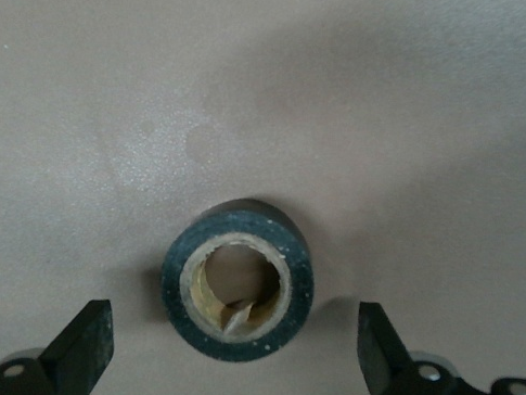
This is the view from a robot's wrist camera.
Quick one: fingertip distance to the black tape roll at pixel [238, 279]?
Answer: ~2.4 cm.
